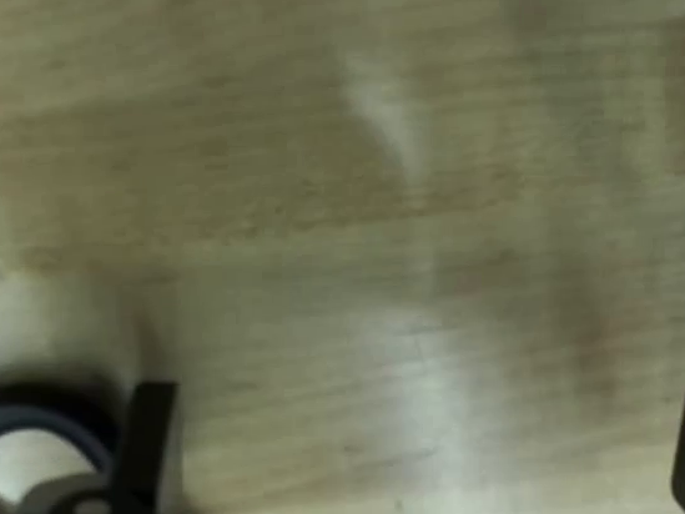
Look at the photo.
distance from the surface at (636, 329) to the surface at (343, 414) is roughly 6 cm
distance from the surface at (276, 292) to the surface at (568, 165) is roughly 5 cm
The depth of the surface at (416, 427) is 17 cm.
The camera is separated from the surface at (343, 414) by 16 cm.
The distance of the surface at (416, 427) from the surface at (256, 418) is about 3 cm.
The surface at (421, 433) is at a depth of 17 cm.
The surface at (568, 165) lies at roughly 16 cm from the camera.
